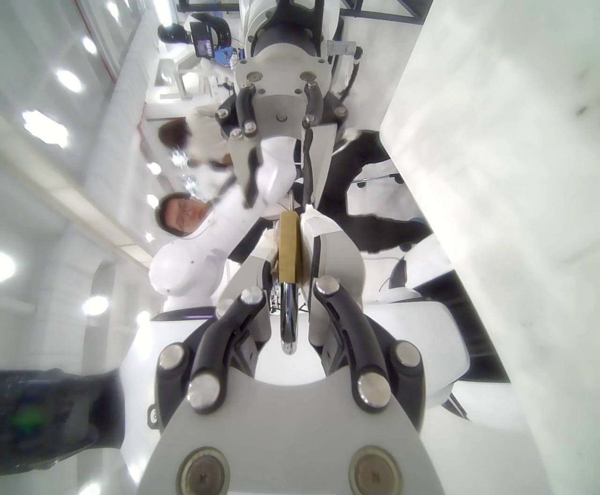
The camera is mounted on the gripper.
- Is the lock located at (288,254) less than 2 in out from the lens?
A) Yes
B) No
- B)
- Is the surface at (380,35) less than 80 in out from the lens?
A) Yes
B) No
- A)
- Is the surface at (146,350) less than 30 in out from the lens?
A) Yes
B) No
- A)
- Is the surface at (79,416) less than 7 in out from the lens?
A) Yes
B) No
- B)
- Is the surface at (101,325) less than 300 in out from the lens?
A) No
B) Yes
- B)
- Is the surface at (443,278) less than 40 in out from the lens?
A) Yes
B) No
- A)
